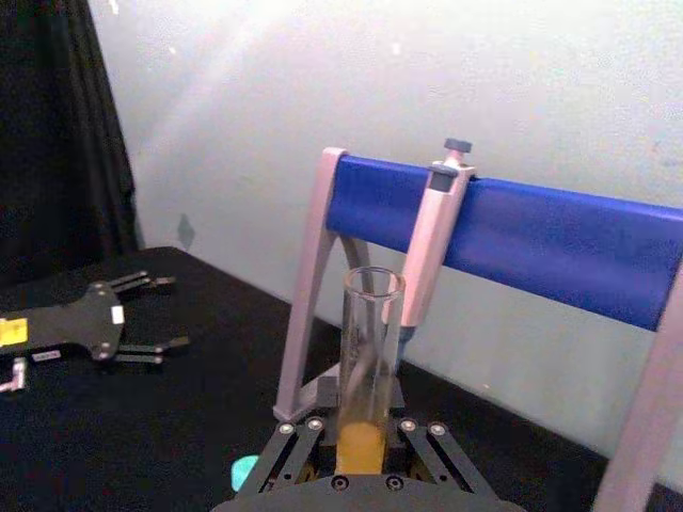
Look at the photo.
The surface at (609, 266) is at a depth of 9.5 inches.
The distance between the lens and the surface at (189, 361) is 20.6 inches.
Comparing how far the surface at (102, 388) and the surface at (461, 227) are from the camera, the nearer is the surface at (461, 227).
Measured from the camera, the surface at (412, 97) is 17.0 inches away.
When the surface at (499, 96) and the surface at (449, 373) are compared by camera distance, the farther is the surface at (449, 373).
